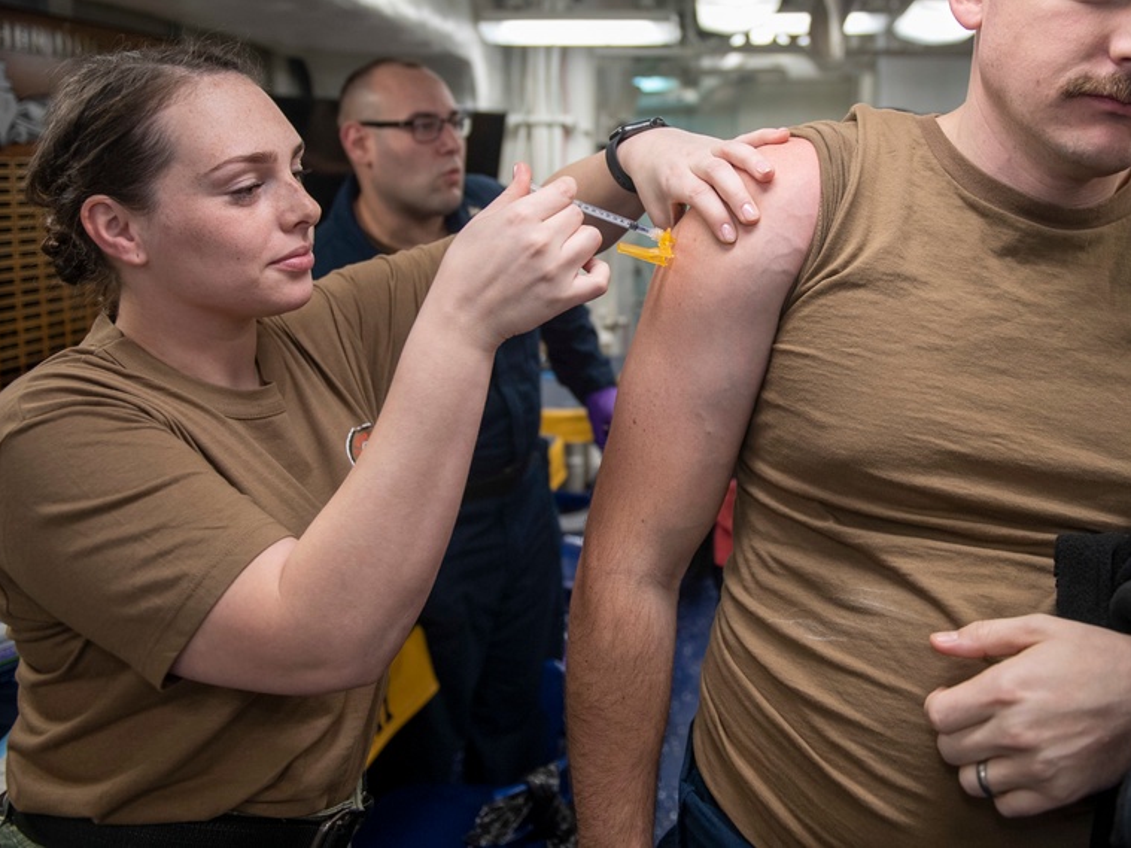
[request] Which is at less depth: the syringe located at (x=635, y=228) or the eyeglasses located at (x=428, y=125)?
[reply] syringe
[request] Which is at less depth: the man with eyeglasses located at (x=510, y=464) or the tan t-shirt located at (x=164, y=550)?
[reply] tan t-shirt
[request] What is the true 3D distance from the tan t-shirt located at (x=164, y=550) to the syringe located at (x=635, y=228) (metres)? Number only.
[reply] 0.461
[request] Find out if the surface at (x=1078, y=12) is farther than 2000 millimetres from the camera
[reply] No
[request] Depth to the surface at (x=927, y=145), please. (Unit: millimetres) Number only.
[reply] 1067
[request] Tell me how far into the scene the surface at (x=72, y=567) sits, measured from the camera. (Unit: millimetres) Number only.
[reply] 989
